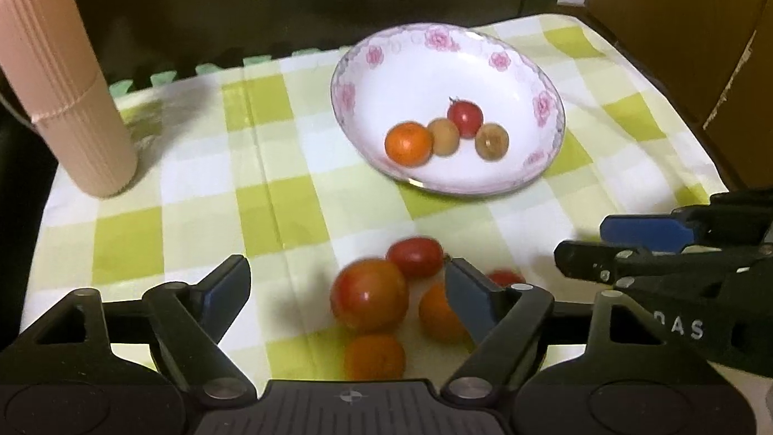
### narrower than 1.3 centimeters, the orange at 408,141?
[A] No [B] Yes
A

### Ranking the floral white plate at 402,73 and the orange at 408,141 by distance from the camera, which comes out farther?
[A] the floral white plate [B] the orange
A

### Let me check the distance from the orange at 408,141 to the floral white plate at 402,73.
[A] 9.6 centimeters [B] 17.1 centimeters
A

